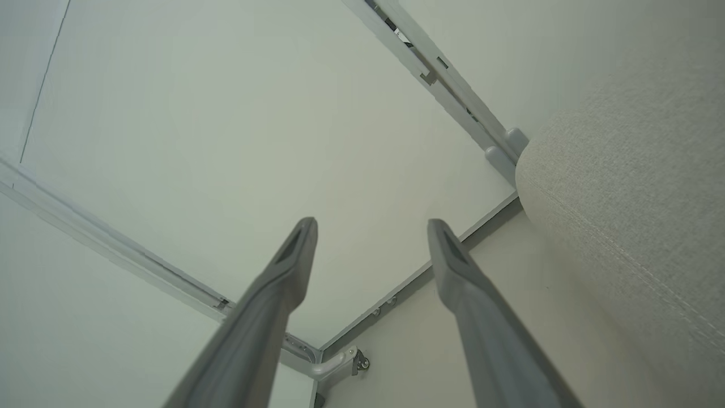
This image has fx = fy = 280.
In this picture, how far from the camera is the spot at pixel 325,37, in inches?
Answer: Around 25.4 inches.
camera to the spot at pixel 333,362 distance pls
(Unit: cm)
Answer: Roughly 94.3 centimetres.
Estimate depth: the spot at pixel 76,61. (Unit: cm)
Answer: The spot at pixel 76,61 sits about 66.5 centimetres away.
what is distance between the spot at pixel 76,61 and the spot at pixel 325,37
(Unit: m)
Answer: Roughly 0.640 metres in a straight line.
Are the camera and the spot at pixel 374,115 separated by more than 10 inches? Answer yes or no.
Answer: Yes
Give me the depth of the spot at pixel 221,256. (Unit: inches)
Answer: I'd say 36.0 inches.
